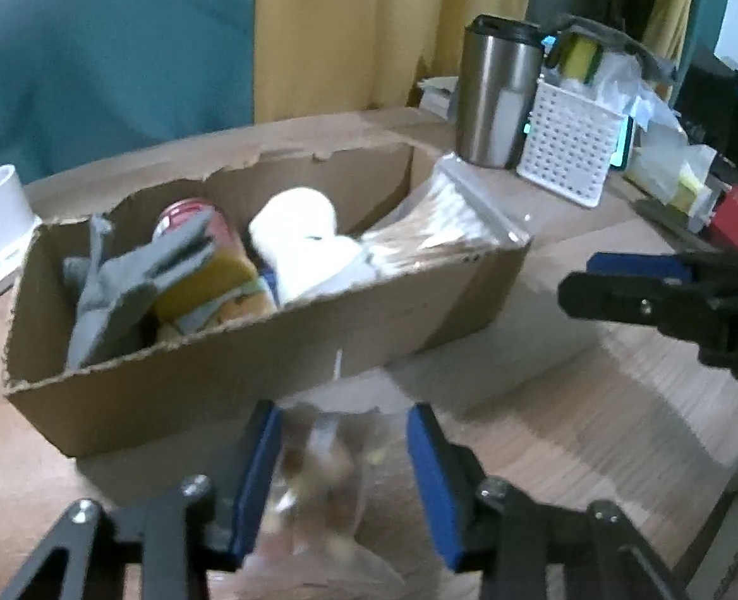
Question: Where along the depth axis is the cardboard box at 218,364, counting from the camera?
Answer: 136 mm from the camera.

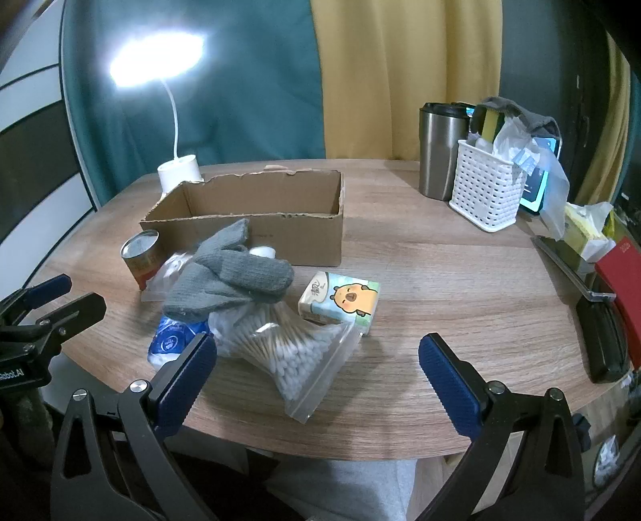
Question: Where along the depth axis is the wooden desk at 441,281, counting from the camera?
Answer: 243 mm from the camera.

